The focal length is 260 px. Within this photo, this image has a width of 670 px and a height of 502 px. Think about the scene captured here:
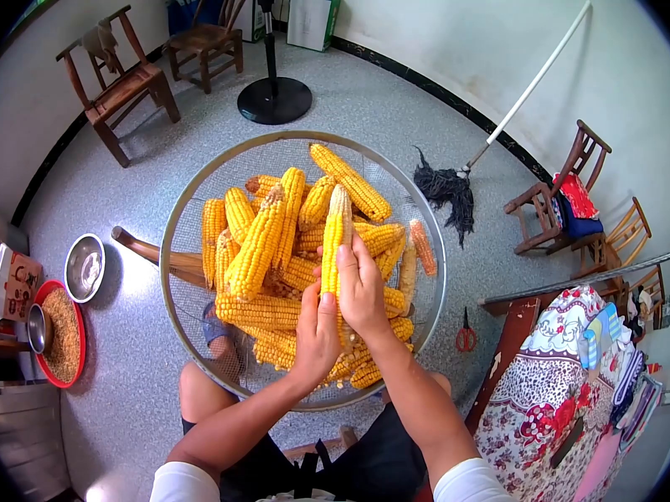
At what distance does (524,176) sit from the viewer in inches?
49.75

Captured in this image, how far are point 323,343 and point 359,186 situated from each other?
32.1cm

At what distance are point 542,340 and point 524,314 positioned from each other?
168 mm

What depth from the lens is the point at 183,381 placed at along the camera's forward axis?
1.004ft

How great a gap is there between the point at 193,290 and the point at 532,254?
61.91 inches

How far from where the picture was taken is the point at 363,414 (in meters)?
0.76

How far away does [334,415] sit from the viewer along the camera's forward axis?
0.74 m

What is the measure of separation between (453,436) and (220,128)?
1.32 meters

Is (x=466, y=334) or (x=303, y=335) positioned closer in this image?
(x=303, y=335)

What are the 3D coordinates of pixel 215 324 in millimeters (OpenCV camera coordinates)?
(-373, 230, 719)

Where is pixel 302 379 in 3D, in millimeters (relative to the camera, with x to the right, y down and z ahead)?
(-40, 158, 289)

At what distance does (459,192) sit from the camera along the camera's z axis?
3.385 feet

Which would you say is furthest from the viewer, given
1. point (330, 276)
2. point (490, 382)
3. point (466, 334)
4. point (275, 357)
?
point (466, 334)

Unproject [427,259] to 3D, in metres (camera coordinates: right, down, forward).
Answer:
(0.180, 0.017, 0.480)

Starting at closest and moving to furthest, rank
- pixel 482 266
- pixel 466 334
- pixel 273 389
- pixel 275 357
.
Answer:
pixel 273 389 → pixel 275 357 → pixel 466 334 → pixel 482 266

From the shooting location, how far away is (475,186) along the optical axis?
1133 millimetres

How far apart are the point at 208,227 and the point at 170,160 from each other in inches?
31.24

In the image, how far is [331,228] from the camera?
1.165 feet

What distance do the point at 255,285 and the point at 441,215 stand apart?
0.93 metres

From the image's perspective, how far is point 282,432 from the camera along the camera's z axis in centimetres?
69.2

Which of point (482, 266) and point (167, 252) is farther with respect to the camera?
point (482, 266)

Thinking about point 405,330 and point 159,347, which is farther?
point 159,347

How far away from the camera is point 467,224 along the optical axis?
103.5 cm
